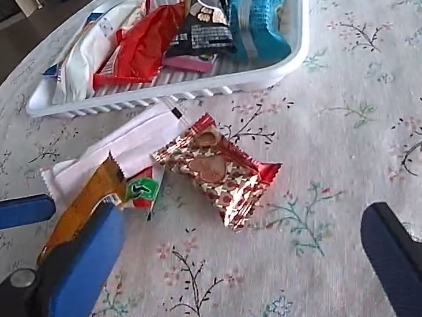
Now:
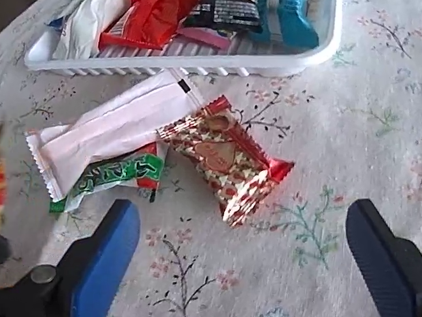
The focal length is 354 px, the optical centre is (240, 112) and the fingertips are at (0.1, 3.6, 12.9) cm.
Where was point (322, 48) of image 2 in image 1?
[293, 57]
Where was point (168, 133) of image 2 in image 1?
[162, 156]
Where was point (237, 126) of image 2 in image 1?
[224, 140]
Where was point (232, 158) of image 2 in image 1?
[223, 169]
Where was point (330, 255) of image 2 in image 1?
[323, 242]
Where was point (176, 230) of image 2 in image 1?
[183, 241]
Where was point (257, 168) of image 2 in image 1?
[248, 174]
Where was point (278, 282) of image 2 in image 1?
[279, 273]
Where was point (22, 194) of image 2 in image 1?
[41, 229]
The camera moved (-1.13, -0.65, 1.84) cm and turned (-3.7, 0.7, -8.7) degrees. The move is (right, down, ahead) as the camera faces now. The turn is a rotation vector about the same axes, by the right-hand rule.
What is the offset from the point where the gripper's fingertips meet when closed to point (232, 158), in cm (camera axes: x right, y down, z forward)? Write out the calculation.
Match in image 1: (223, 169)
Lens distortion: small
Corrected for the turn = (223, 169) rotated by (3.7, -0.7, 8.7) degrees = (212, 142)
Disparity in x = 212 - 232 = -20 px
Pixels from centre = 212 - 240 = -28 px
Depth = (focal length * move right - pixels from centre * move ahead) / disparity = (354 * (-1.13) - (-28) * 1.84) / (-20) = (-400.02 - (-51.52)) / (-20) = -348.5 / (-20) = 17.4 cm
Right of the camera = (x - centre x) * depth / focal length = (232 - 240) * 17.4 / 354 = -0.4 cm
Down from the camera = (y - centre y) * depth / focal length = (158 - 112) * 17.4 / 354 = 2.3 cm
Offset = (right, down, depth) - fingertips = (-0.4, 2.3, 17.4) - (0.1, 3.6, 12.9) = (-0.5, -1.3, 4.5) cm
Would the fingertips close on that exact spot? no
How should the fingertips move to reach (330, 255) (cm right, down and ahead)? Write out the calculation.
Match in image 1: (323, 242)
Lens distortion: large, but it has little effect on this depth
Corrected for the turn = (323, 242) rotated by (3.7, -0.7, 8.7) degrees = (298, 227)
Disparity in x = 298 - 330 = -32 px
Pixels from centre = 298 - 240 = 58 px
Depth = (focal length * move right - pixels from centre * move ahead) / disparity = (354 * (-1.13) - 58 * 1.84) / (-32) = (-400.02 - 106.72) / (-32) = -506.74 / (-32) = 15.8 cm
Right of the camera ≈ 4.3 cm
Down from the camera ≈ 6.9 cm
Offset = (right, down, depth) - fingertips = (4.3, 6.9, 15.8) - (0.1, 3.6, 12.9) = (4.2, 3.3, 2.9) cm
Would the fingertips close on that exact spot? no
